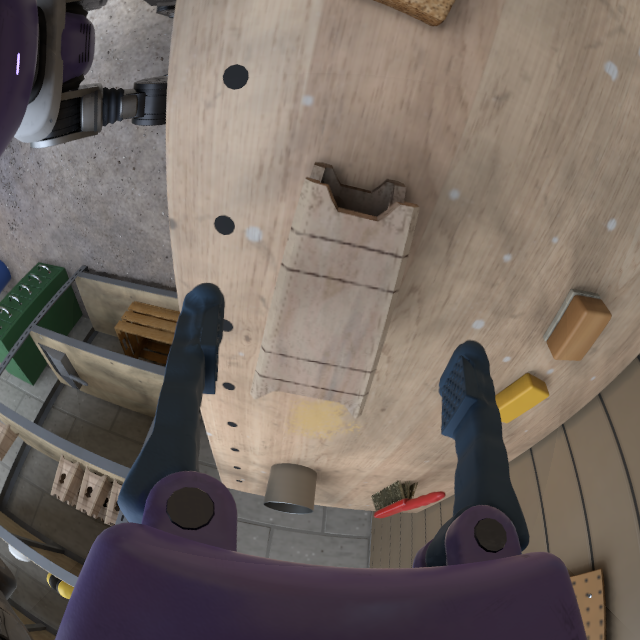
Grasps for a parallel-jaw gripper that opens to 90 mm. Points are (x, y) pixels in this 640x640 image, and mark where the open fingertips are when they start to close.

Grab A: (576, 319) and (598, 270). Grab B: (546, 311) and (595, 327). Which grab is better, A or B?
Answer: B

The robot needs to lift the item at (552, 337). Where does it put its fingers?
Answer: [[541, 343], [602, 292]]

